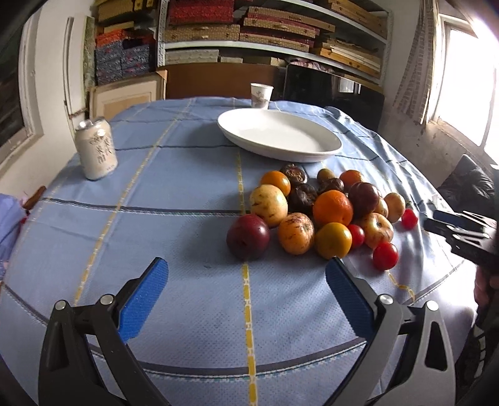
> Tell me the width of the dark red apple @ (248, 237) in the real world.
I'd estimate 3.6cm.
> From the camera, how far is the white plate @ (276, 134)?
Looks like 40.4cm.
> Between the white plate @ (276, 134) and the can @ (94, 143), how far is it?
Estimated: 35.8cm.
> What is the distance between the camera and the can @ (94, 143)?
The depth is 20.3cm.
